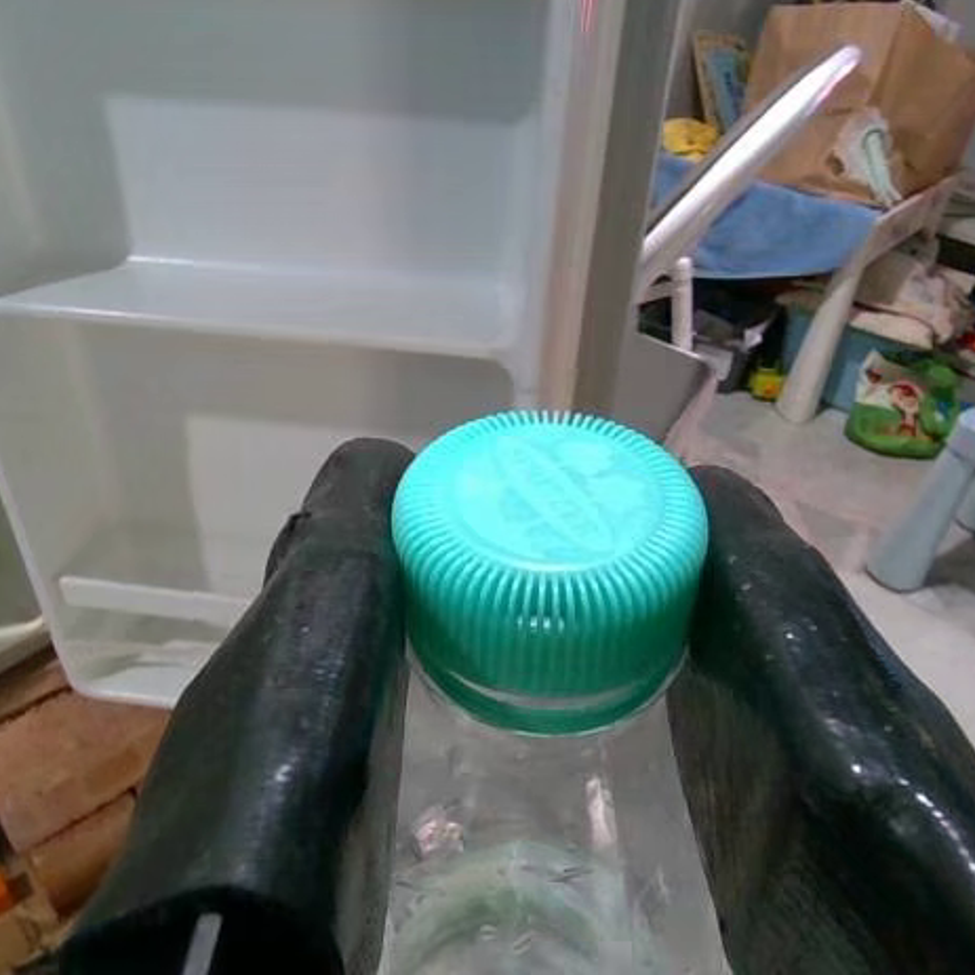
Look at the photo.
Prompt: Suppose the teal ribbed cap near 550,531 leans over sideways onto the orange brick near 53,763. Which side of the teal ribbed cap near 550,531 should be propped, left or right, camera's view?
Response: Left

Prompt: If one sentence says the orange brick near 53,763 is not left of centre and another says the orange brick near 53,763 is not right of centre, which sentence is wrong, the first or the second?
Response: The first

